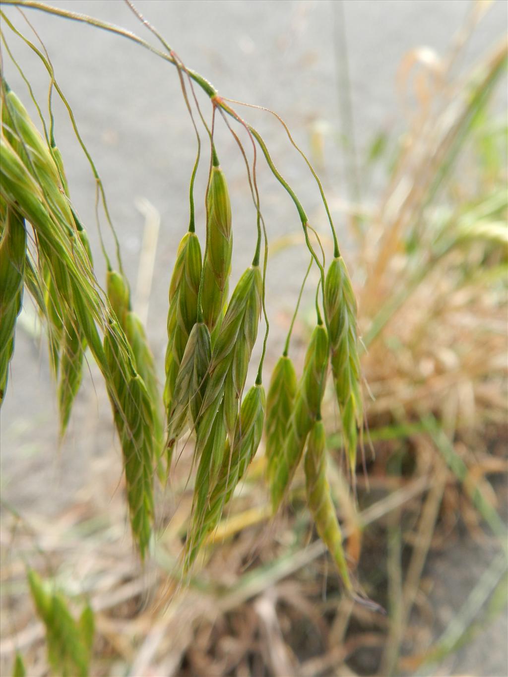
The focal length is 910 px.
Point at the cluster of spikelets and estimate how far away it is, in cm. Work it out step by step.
Location: (211, 364)
Endpoints: (187, 567), (215, 154)
Span in pixels = √((215 − 187)² + (567 − 154)²) = 414 px
Real span ≈ 3.4 cm
Distance = focal length × real span / span in pixels = 910 × 3.4 / 414 = 7.5 cm
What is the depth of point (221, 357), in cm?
7.3
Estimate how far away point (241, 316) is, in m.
0.073
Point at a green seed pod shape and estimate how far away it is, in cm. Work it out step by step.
Location: (133, 434)
Endpoints: (112, 324), (143, 558)
Span in pixels = √((143 − 112)² + (558 − 324)²) = 236 px
Real span ≈ 2.1 cm
Distance = focal length × real span / span in pixels = 910 × 2.1 / 236 = 8.1 cm
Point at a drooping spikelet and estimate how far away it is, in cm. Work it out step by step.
Location: (69, 323)
Endpoints: (57, 148), (63, 435)
Span in pixels = √((63 − 57)² + (435 − 148)²) = 287 px
Real span ≈ 2.5 cm
Distance = focal length × real span / span in pixels = 910 × 2.5 / 287 = 7.9 cm
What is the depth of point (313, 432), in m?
0.085
